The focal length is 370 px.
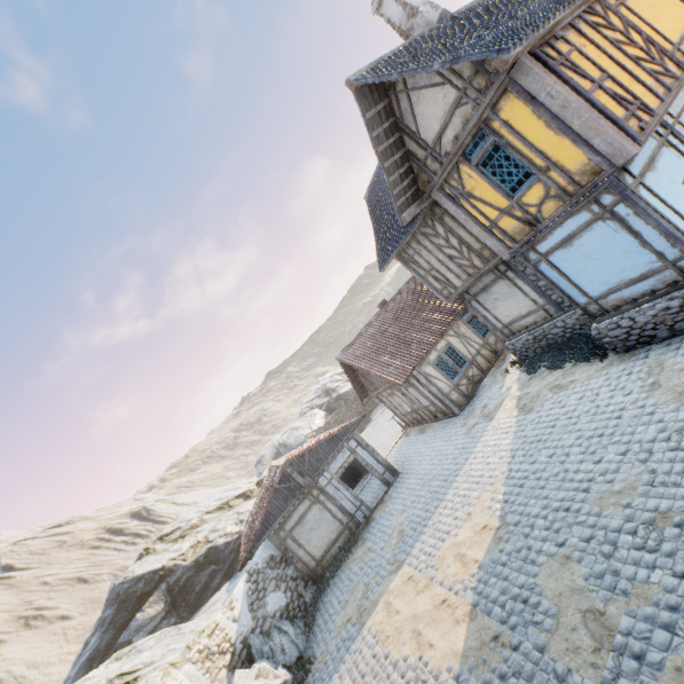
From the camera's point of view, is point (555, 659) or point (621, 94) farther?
point (621, 94)

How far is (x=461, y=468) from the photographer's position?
12874mm

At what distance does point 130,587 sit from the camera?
2337 cm

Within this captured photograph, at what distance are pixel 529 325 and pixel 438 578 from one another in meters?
9.36

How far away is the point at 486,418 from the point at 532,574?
740 centimetres

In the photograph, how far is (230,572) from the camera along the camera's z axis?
2386 centimetres

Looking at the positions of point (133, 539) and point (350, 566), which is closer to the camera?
point (350, 566)

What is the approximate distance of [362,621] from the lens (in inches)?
429

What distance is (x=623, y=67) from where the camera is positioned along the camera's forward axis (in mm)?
7920

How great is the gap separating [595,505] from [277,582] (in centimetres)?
1212

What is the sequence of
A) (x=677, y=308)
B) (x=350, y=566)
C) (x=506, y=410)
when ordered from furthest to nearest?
(x=350, y=566) > (x=506, y=410) > (x=677, y=308)

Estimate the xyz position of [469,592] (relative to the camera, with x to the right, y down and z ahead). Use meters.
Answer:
(2.84, 5.57, 8.20)

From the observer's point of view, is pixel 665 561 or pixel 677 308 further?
pixel 677 308

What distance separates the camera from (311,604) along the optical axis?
48.1 ft

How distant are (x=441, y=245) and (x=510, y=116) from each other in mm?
5407

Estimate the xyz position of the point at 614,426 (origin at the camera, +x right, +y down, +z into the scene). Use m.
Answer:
(6.17, 1.91, 8.23)

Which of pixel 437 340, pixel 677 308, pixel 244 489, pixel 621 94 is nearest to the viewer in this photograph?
pixel 621 94

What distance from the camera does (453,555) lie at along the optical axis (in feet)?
31.7

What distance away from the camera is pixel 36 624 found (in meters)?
36.7

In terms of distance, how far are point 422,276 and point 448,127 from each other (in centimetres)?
662

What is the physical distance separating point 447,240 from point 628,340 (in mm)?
6202

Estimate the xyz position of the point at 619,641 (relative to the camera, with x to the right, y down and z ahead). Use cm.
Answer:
(390, 419, 515)

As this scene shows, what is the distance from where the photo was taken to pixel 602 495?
7162mm
